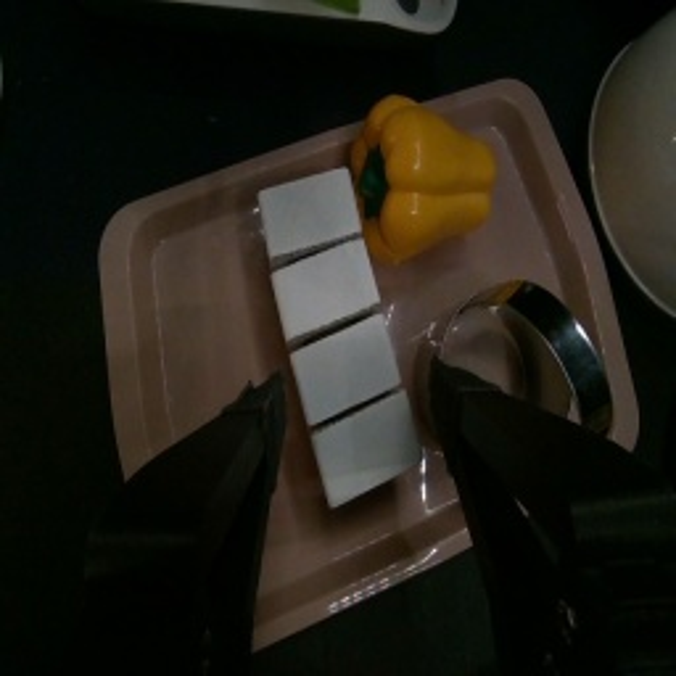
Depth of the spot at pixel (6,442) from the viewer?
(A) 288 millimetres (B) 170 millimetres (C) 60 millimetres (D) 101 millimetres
(B)
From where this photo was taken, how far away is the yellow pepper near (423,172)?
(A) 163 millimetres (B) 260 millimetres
(A)
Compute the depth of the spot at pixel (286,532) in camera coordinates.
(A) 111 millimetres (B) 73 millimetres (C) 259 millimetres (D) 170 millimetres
(D)
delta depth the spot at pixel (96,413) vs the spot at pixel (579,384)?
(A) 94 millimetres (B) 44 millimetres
(B)
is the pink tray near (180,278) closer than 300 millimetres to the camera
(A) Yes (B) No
(A)
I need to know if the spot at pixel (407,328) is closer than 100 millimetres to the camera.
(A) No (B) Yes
(A)
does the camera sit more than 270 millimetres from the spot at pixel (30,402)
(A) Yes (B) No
(B)
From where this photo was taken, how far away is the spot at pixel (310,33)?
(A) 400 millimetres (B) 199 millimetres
(B)
